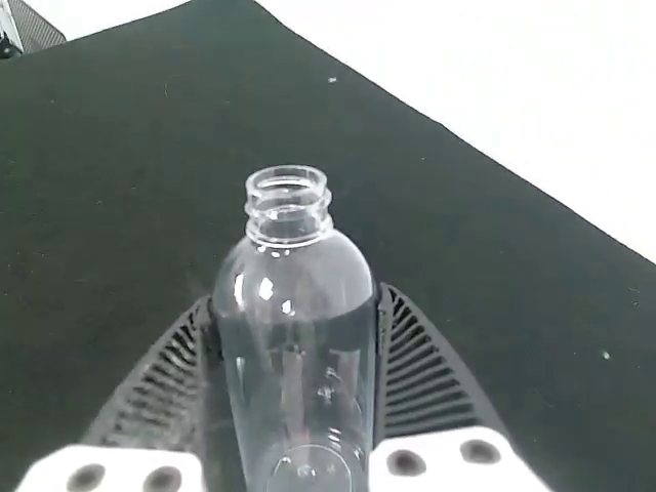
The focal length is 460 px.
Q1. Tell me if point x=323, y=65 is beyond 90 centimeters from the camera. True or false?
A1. False.

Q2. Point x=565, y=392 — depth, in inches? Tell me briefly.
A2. From the viewpoint of this photo, point x=565, y=392 is 10.2 inches away.

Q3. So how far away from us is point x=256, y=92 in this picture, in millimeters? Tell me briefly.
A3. The distance from the camera to point x=256, y=92 is 391 millimeters.

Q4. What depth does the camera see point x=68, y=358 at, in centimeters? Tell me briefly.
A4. In camera coordinates, point x=68, y=358 has a depth of 24.3 centimeters.

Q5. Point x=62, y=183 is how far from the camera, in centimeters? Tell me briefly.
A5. Point x=62, y=183 is at a depth of 31.3 centimeters.

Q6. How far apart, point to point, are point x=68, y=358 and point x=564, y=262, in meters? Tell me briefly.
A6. The direct distance between point x=68, y=358 and point x=564, y=262 works out to 0.307 meters.

